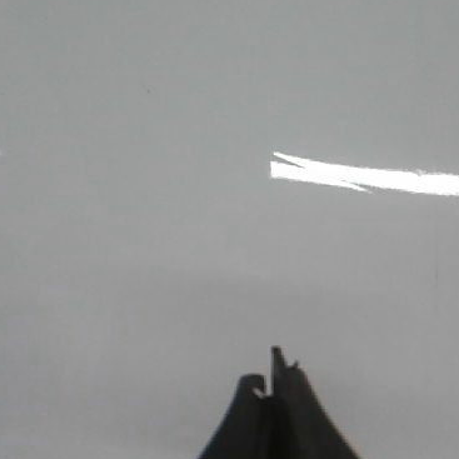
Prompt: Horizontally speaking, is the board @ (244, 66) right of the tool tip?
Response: No.

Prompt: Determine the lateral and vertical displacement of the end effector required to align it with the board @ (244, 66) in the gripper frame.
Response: 0.6 in left, 1.8 in up.

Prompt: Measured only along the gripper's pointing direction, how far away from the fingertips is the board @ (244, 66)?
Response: Approximately 10.5 in.

